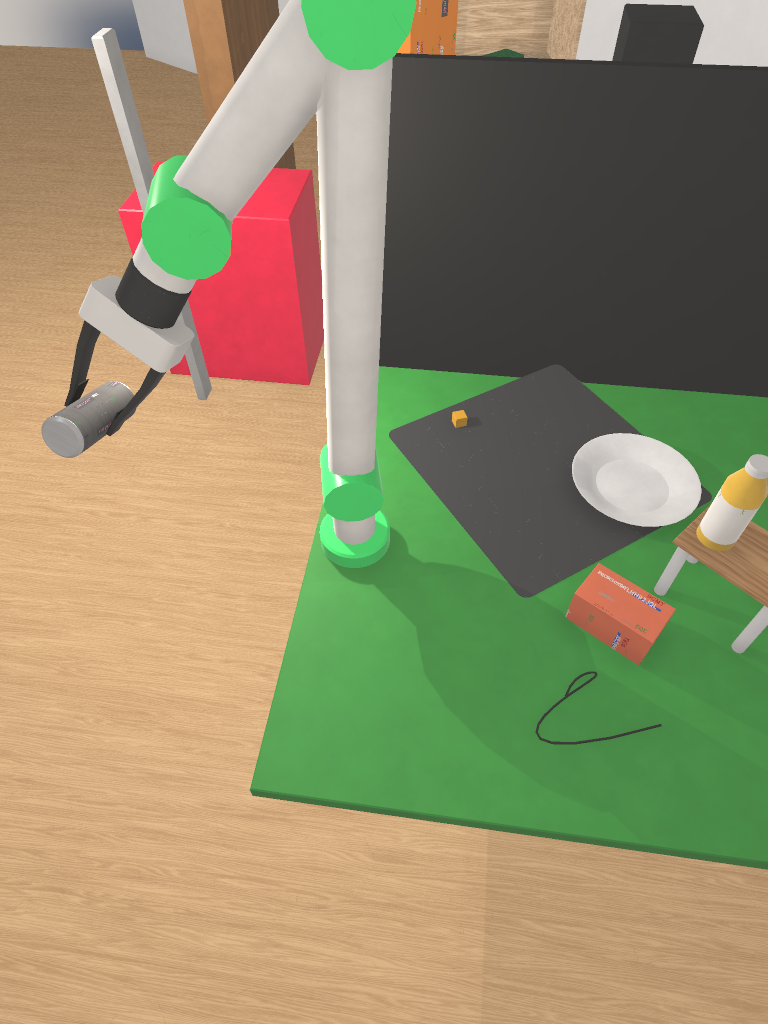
What's the depth of the can at [85, 419] in this frame in inches?
Answer: Somewhere near 30.8 inches.
Between the box at [619, 613] and point [369, 134], what's closest to the camera?
Answer: Closer: point [369, 134]
How far into the scene is the bottle at [735, 505], counting from the camera in inches?
Answer: Somewhere near 33.5 inches.
Report the depth value at point [274, 43]. Use inches.
Answer: About 21.3 inches from the camera.
i need the depth for point [228, 249]
Use inches.
Answer: About 26.3 inches.
I want to know how far the box at [619, 613] is from the bottle at [735, 505]. Use inches.
Answer: Roughly 8.2 inches in a straight line.
